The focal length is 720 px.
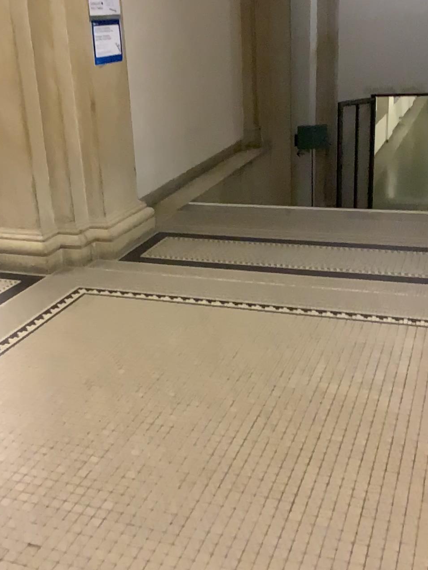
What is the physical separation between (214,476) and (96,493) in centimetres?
42

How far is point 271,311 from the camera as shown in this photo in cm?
398

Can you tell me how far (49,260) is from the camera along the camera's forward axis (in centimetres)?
490

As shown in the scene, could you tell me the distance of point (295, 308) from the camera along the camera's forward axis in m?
4.00

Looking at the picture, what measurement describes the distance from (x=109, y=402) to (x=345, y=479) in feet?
3.58

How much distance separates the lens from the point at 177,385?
3238 mm

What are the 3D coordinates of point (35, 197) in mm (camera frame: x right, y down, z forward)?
(-1211, -598, 4813)

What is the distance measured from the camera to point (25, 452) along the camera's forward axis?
2.79m

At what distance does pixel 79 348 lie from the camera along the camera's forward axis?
365 cm

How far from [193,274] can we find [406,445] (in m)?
2.12

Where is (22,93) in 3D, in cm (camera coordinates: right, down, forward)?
(-123, -123, 450)

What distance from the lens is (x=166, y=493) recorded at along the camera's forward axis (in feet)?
8.27

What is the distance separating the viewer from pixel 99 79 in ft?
15.6

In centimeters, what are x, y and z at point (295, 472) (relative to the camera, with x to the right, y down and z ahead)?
(29, 67, 259)

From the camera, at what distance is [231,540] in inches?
90.0
